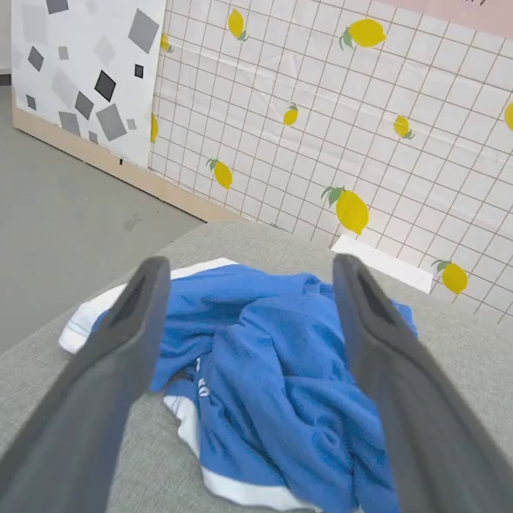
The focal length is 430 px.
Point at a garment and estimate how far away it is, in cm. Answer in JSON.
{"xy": [271, 385], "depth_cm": 22.8}
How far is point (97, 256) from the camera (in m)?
0.982
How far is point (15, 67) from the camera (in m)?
1.279
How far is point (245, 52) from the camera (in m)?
0.937
